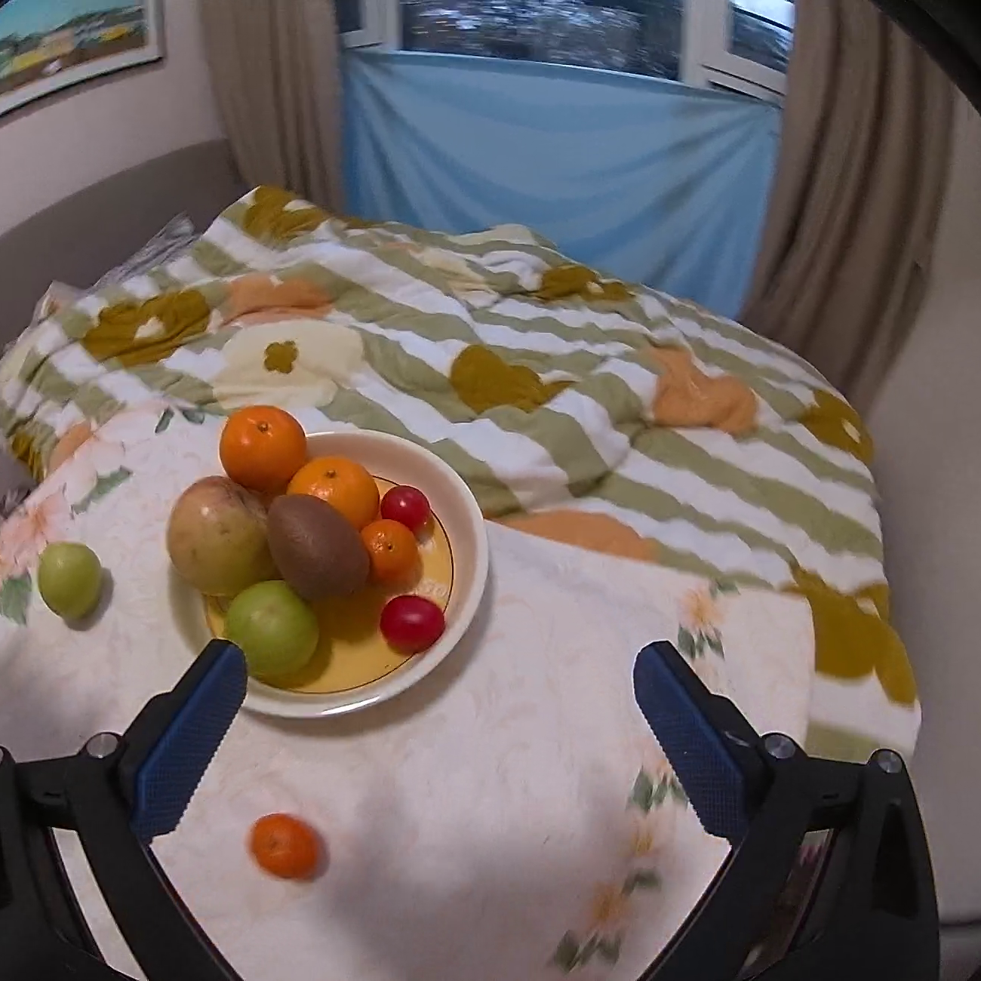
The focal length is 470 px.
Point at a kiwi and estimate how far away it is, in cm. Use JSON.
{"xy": [316, 546], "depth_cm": 21.9}
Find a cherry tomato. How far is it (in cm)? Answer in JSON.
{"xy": [413, 621], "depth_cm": 23.8}
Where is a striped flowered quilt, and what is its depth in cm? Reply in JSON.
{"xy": [580, 396], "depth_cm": 60.7}
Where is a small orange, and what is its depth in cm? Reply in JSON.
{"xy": [262, 444], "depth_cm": 26.8}
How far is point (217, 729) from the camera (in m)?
0.086
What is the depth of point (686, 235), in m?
1.005
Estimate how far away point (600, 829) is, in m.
0.190
